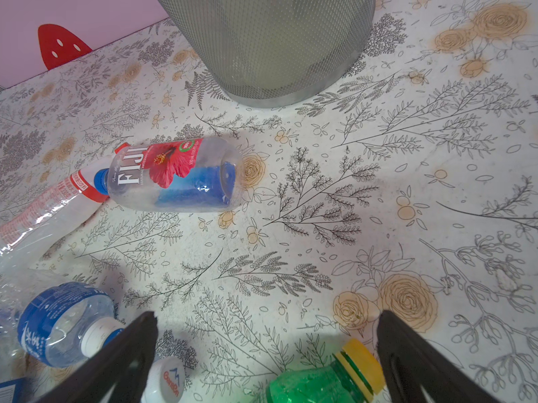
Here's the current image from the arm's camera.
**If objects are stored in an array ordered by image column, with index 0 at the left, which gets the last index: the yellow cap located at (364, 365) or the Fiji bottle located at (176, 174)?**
The yellow cap

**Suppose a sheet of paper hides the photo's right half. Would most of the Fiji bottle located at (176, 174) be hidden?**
No

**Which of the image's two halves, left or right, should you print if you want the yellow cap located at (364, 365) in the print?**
Right

